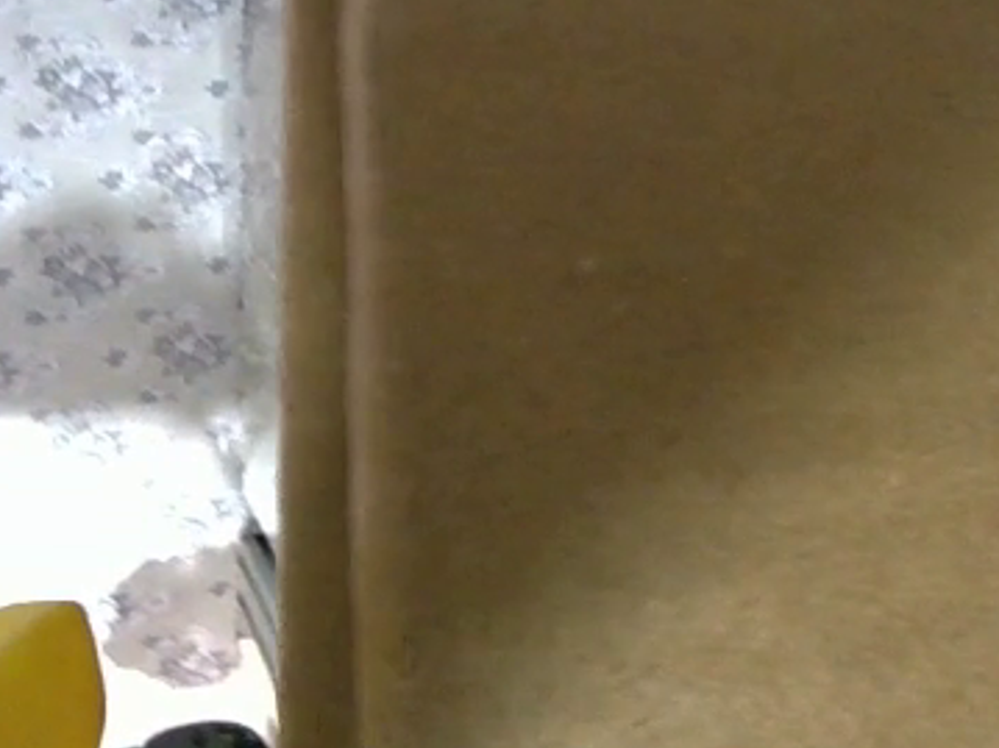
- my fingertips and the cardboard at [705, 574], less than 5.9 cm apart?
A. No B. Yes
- B.
